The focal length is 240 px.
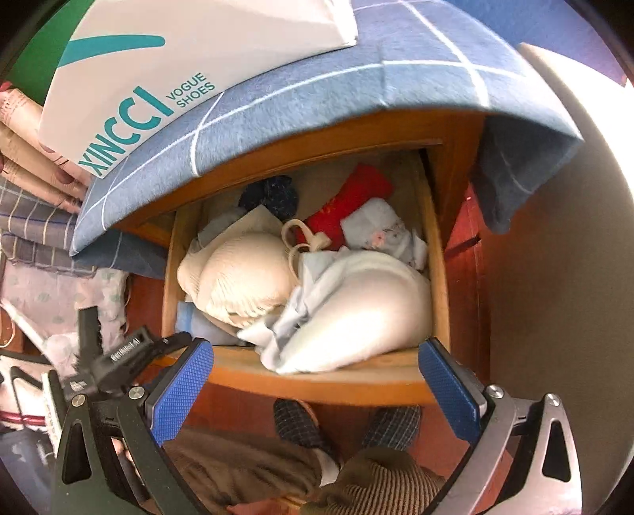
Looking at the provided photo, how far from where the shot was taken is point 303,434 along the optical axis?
1.590 feet

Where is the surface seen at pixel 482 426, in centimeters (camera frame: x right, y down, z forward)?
(5.2, 4.9, 5.0)

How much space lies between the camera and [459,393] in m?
0.067

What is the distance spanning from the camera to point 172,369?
78mm

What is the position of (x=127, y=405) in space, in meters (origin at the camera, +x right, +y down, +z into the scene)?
(-0.061, 0.045, 0.052)

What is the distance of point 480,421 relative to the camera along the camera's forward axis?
53mm

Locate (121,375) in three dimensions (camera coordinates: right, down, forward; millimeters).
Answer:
(-200, 112, 175)

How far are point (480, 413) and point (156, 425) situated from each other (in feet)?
0.342

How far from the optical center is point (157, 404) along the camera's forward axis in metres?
0.059

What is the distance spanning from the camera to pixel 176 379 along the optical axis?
74 mm

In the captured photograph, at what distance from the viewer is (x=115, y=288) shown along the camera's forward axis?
80.6 centimetres

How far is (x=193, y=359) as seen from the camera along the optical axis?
90mm

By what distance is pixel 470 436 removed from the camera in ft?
0.176
